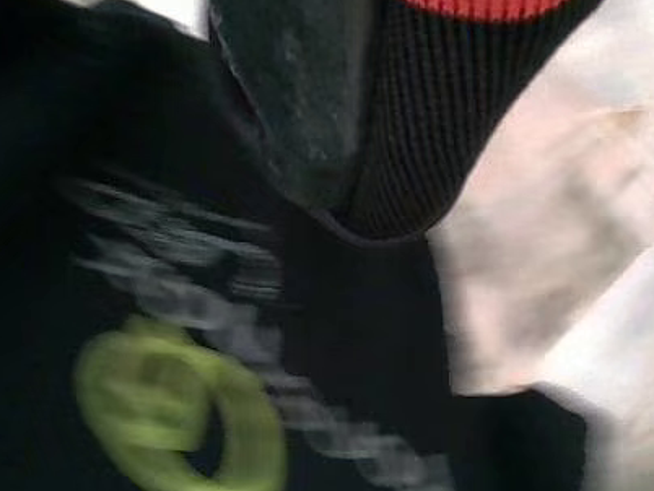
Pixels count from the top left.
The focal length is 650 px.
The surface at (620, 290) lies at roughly 36.5 inches from the camera.
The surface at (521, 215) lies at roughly 33.8 inches from the camera.
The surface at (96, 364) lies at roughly 7.8 inches from the camera.
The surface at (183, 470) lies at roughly 7.5 inches from the camera.
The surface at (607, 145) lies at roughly 31.9 inches from the camera.
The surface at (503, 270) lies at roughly 35.6 inches from the camera.
